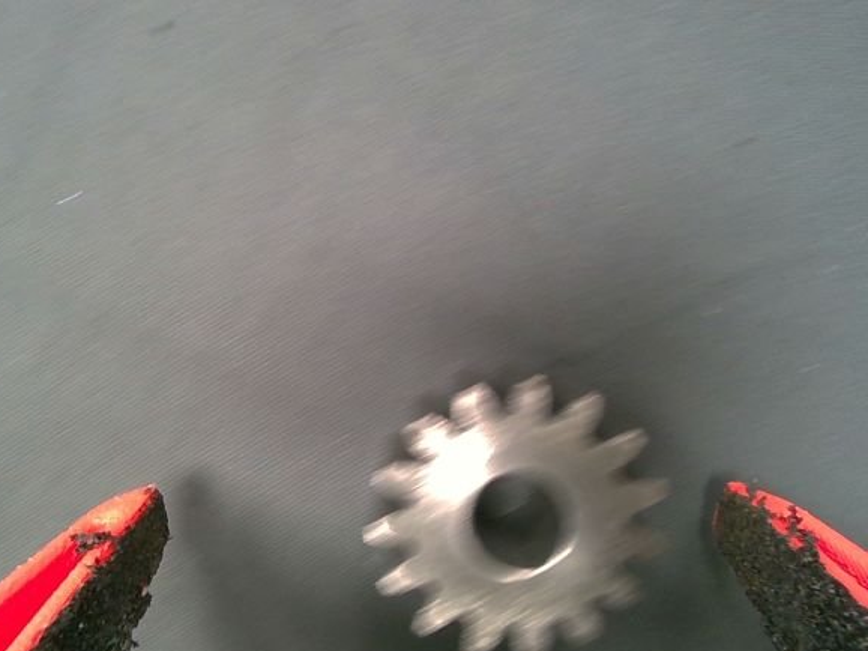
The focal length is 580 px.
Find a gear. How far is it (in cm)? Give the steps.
Pixel: (488, 442)
Edge pixels: (390, 465), (622, 565)
Span in the image = √((622 − 390)² + (565 − 465)²) = 253 px
Physical span ≈ 3.8 cm
Depth = focal length × physical span / span in the image = 580 × 3.8 / 253 = 8.7 cm
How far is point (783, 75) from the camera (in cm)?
9.9
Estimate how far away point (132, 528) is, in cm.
8.3
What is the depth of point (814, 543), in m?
0.07
